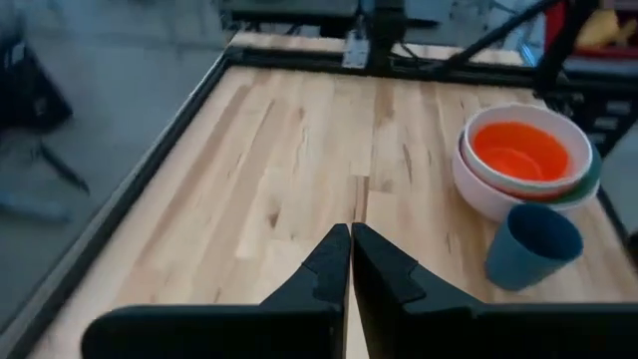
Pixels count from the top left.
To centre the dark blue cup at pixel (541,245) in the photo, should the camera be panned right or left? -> right
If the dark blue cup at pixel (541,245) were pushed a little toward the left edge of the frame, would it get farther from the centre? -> no
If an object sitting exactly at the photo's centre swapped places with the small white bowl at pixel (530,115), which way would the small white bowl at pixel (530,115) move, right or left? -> left
